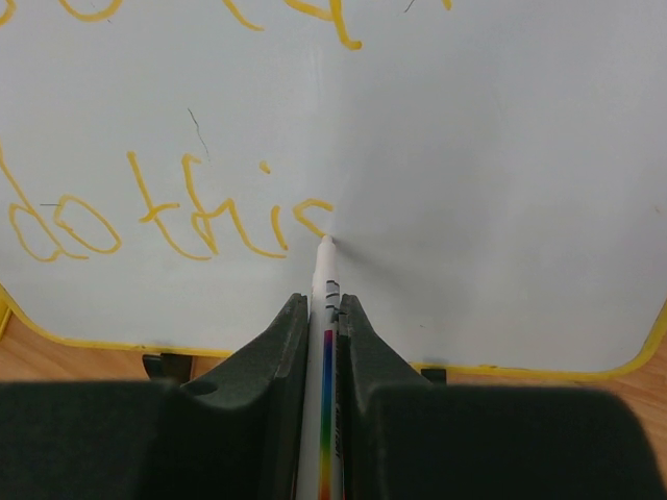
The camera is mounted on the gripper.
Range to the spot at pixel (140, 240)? roughly 214 millimetres
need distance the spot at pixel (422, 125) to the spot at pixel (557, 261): roughly 81 millimetres
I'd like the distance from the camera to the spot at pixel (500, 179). roughly 158 millimetres
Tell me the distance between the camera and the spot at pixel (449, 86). roughly 141 millimetres
